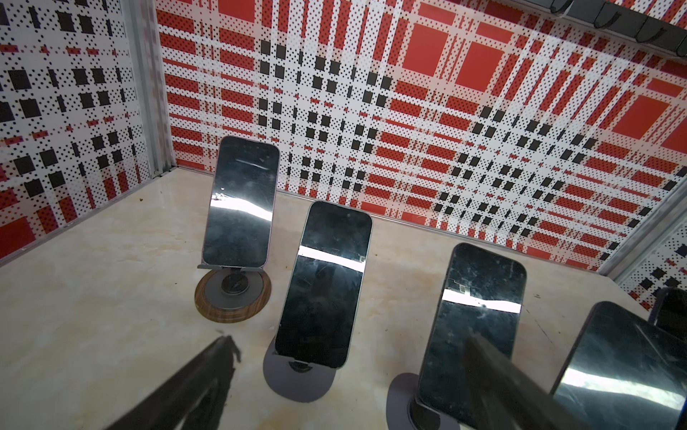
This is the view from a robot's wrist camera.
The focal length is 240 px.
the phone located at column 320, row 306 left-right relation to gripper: left
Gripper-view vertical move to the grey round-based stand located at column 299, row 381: down
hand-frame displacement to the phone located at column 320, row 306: 0.024 m to the left, 0.095 m down, 0.111 m forward
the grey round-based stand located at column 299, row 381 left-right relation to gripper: left
